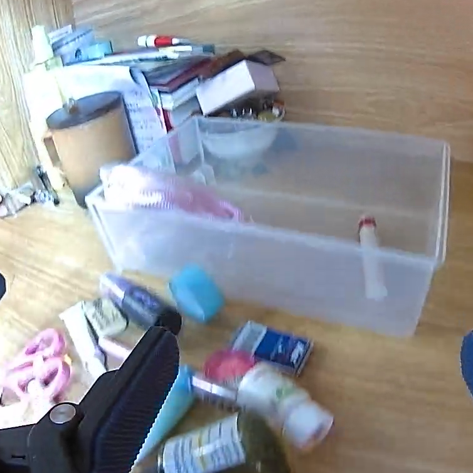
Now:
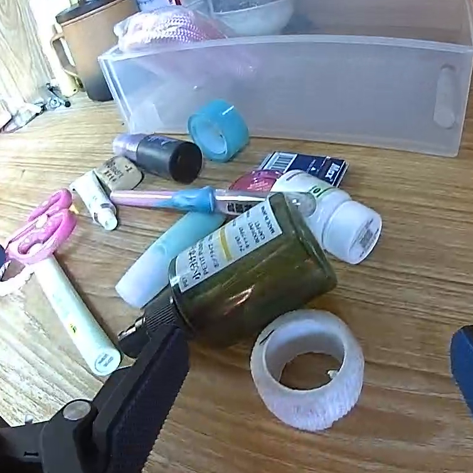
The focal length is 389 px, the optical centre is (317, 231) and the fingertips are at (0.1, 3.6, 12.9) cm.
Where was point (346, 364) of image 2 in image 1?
out of view
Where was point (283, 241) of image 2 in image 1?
[246, 468]
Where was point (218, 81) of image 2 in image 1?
[197, 244]
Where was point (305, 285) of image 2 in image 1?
out of view
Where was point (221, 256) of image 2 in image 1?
[199, 467]
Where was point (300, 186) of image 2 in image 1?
[266, 387]
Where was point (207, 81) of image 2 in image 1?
[187, 241]
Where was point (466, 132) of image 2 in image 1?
[426, 307]
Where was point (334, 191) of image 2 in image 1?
[295, 393]
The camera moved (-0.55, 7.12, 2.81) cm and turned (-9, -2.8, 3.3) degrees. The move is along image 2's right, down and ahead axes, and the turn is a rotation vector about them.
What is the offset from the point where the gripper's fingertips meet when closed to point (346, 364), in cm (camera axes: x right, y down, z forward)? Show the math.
In image 1: out of view, so can't triangulate
Depth ≈ 11.7 cm
Right of the camera ≈ 0.9 cm
Down from the camera ≈ 4.2 cm
Offset = (right, down, depth) - fingertips = (0.9, 4.2, 11.7) - (0.1, 3.6, 12.9) = (0.8, 0.6, -1.2) cm
If I closed now, would that point be between the fingertips? yes
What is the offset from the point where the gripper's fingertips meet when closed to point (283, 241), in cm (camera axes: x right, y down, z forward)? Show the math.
In image 1: (246, 468)
Lens distortion: too large to triangulate
Depth ≈ 12.4 cm
Right of the camera = (x - centre x) · depth / focal length = (283 - 317) · 12.4 / 389 = -1.1 cm
Down from the camera = (y - centre y) · depth / focal length = (241 - 231) · 12.4 / 389 = 0.3 cm
Offset = (right, down, depth) - fingertips = (-1.1, 0.3, 12.4) - (0.1, 3.6, 12.9) = (-1.2, -3.3, -0.5) cm
If I closed now, would that point be between the fingertips? no
